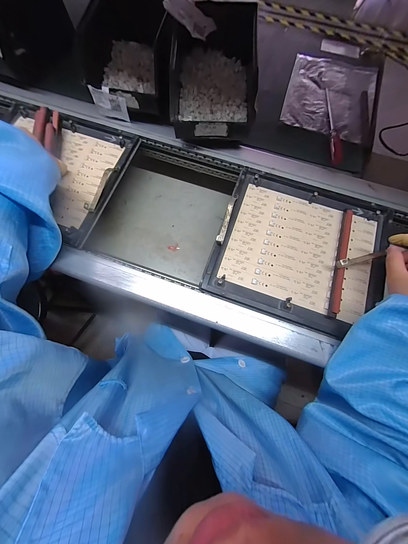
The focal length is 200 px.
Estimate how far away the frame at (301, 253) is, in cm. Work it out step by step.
Opposite edges: (220, 226), (383, 285)
True size ≈ 31.6 cm
Size in the image = √((383 − 220)² + (285 − 226)²) = 173 px
Depth = focal length × true size ÷ size in the image = 200 × 31.6 ÷ 173 = 36.5 cm
